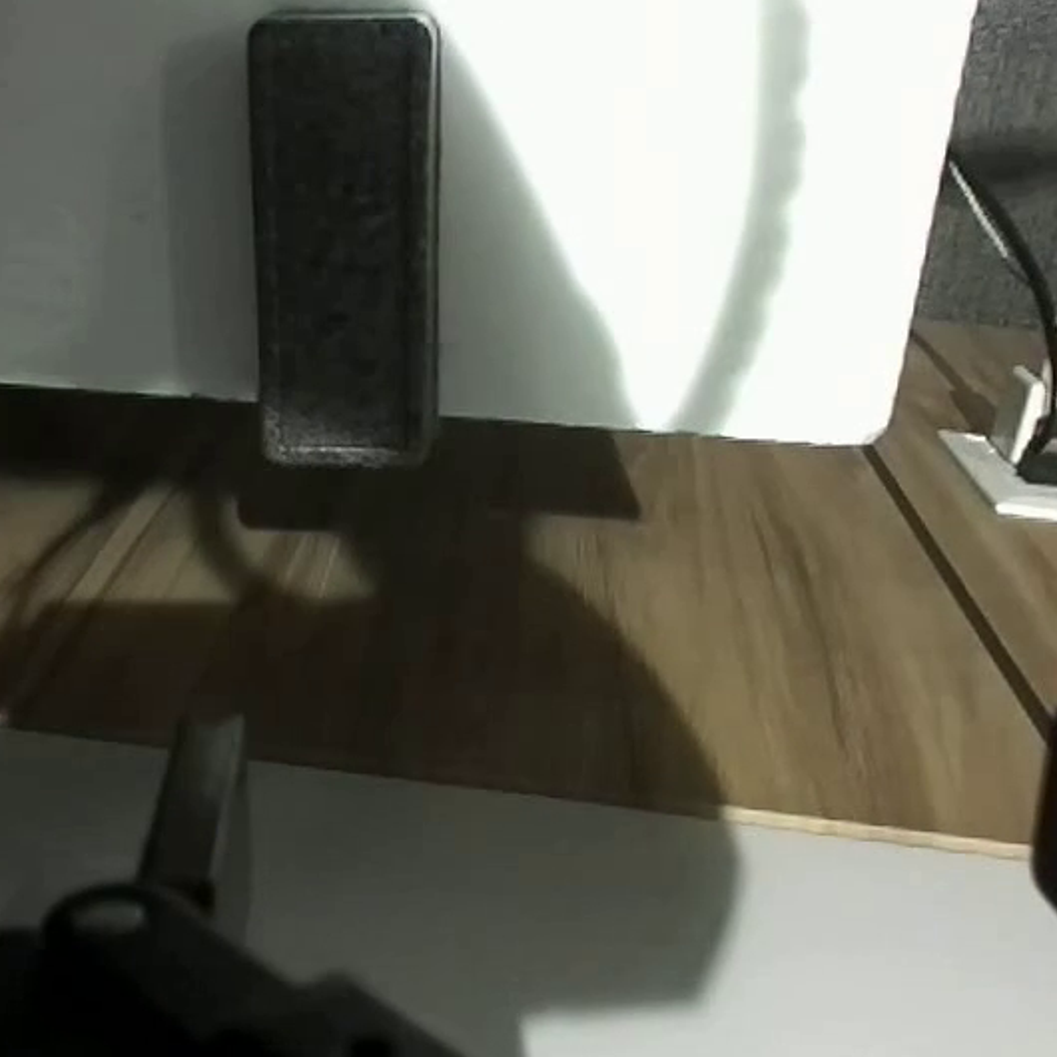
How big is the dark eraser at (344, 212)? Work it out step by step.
Actual size ≈ 12.7 cm
Edge pixels: (344, 14), (344, 463)
Size in the image = 463 - 14 = 449 px
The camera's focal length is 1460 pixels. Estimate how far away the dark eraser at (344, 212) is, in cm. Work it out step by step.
Depth = focal length × actual size / size in the image = 1460 × 12.7 / 449 = 41.3 cm
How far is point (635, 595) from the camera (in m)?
0.74
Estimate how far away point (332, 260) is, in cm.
42.6
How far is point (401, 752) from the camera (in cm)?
58.4
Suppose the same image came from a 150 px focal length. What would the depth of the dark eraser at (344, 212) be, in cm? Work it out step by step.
Depth = focal length × actual size / size in the image = 150 × 12.7 / 449 = 4.2 cm
